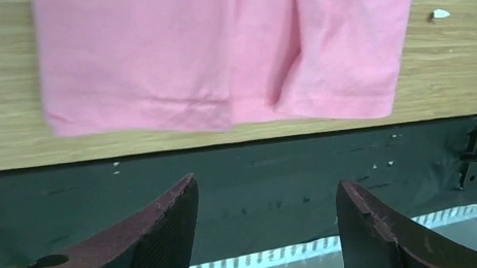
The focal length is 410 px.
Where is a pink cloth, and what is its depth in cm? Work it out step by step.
Location: (197, 9)
Edge pixels: (35, 12), (408, 12)
Span in the image = 408 - 35 = 373 px
Physical span ≈ 24.9 cm
Depth = focal length * physical span / span in the image = 410 * 24.9 / 373 = 27.4 cm
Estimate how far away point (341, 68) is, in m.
0.31
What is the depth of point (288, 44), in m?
0.28
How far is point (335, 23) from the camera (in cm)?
28.9
